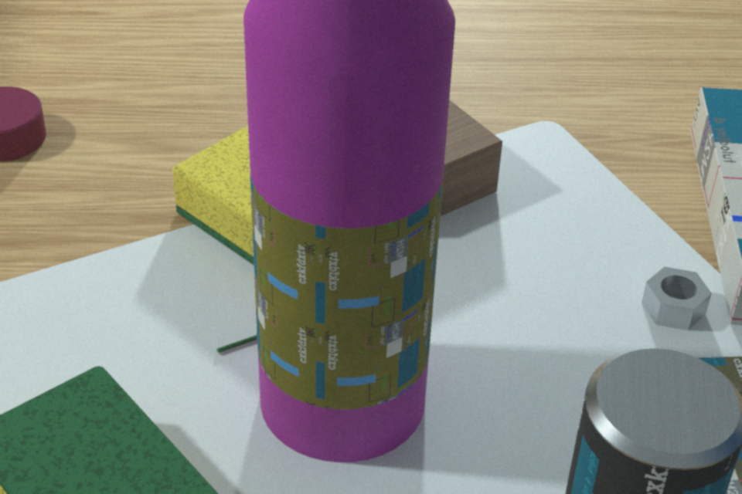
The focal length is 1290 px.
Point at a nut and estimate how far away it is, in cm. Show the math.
Pixel: (679, 289)
Endpoints: (644, 292), (708, 304)
Span in the image = sqrt((708 - 644)^2 + (304 - 292)^2) = 65 px
Real span: about 3.6 cm
Depth = focal length * real span / span in the image = 1290 * 3.6 / 65 = 71.4 cm
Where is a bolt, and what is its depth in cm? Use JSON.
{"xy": [236, 343], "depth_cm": 70.9}
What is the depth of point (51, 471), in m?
0.591
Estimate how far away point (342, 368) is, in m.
0.607
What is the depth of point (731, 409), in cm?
52.2
